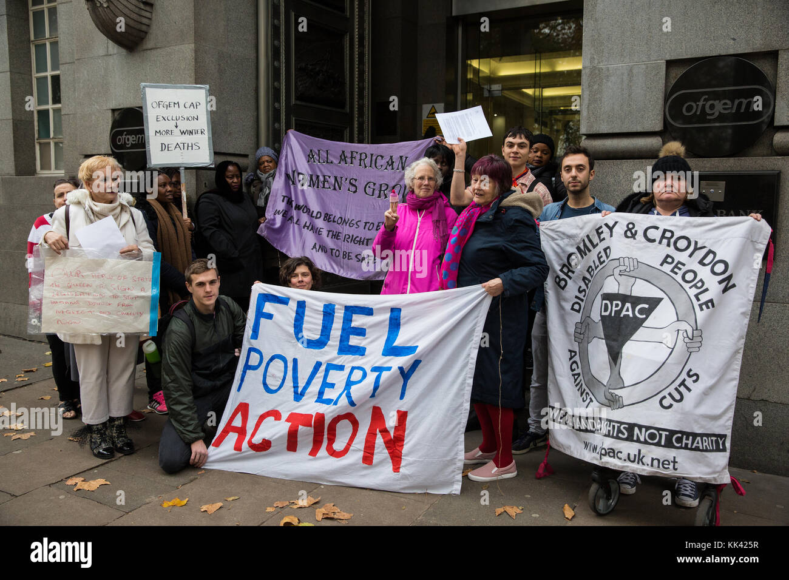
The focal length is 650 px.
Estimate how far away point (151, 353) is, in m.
5.352
